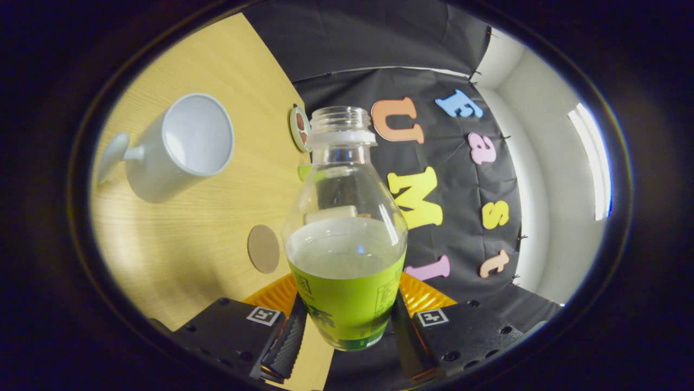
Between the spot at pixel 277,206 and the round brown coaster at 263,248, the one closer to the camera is the round brown coaster at 263,248.
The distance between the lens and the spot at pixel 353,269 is 2.7in.
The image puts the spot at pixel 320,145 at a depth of 3.0in.
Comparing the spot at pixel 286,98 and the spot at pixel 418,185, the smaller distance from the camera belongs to the spot at pixel 286,98.
